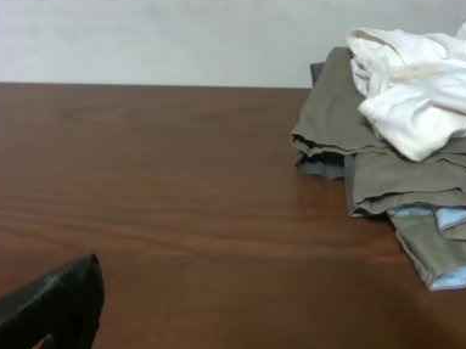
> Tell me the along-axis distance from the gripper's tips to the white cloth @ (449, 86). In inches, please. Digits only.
10.8
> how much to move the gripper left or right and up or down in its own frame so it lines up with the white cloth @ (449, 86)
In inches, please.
right by 5.5, then down by 1.3
